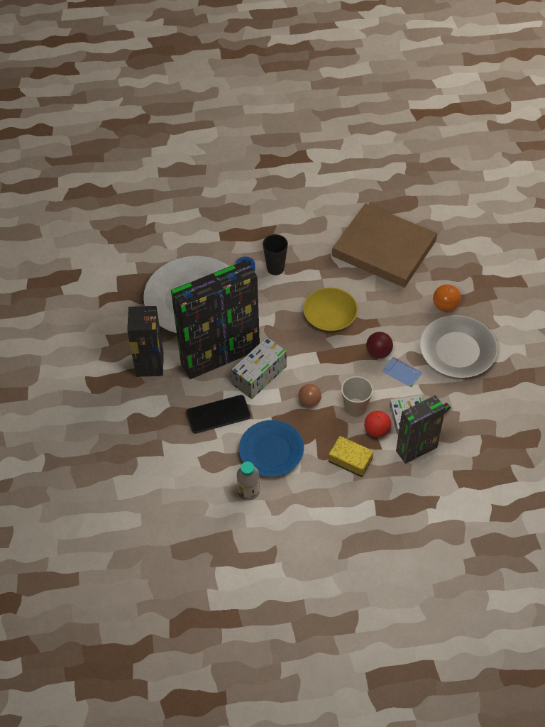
What distance separates the sponge at [350, 456] from the card at [402, 371] in feet? A rough figure will do.
Approx. 1ft.
Estimate the distance from the camera to the sponge at [350, 456]. Use feet. A rough figure will do.
Approx. 9ft.
Distance, pixel [326, 293] to pixel [430, 363] in feet? A rough figure will do.
Approx. 1ft.
Distance of the ball at [379, 345] from the lens in feet? A rough figure will do.
Approx. 9ft.
camera to the card at [402, 371] distance pls
Use feet. A rough figure will do.
Approx. 9ft.
